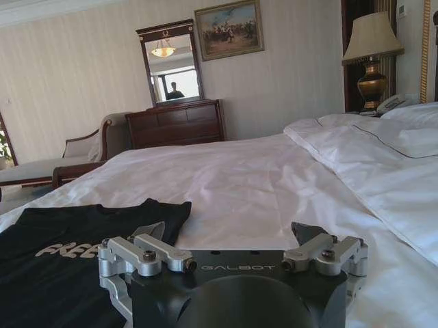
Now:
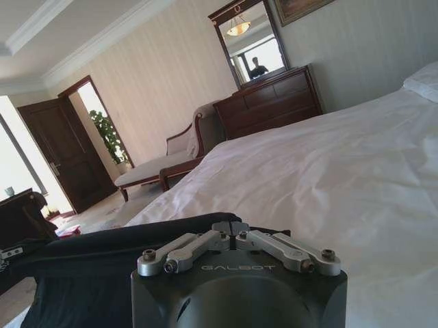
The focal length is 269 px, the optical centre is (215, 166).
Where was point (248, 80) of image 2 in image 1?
[164, 100]
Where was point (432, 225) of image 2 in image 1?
[273, 213]
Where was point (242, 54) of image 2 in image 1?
[163, 75]
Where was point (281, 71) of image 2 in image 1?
[195, 99]
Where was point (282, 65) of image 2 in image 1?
[197, 95]
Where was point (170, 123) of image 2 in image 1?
[73, 124]
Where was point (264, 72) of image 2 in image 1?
[180, 97]
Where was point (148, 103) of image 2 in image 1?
[52, 98]
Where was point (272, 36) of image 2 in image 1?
[193, 67]
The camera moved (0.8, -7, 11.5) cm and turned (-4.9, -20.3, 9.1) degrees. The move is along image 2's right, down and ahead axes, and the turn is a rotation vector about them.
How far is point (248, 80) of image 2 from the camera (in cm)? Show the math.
Same point in image 1: (164, 100)
Lens distortion: small
With the camera's turn undone = (164, 100) rotated by (4.9, 20.3, -9.1) degrees = (248, 77)
Disparity in y = 77 - 80 = -3 px, too small to triangulate
Depth ≈ 346.4 cm
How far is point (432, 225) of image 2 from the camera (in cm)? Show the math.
Same point in image 1: (273, 213)
Lens distortion: small
With the camera's turn undone = (273, 213) rotated by (4.9, 20.3, -9.1) degrees = (391, 176)
Disparity in y = 176 - 225 = -49 px
Pixels from centre = 176 - 166 = 10 px
Depth = (focal length * move down - pixels from centre * move ahead) / disparity = (269 * (-7) - 10 * 11.5) / (-49) = (-1883 - 115) / (-49) = -1998 / (-49) = 40.8 cm
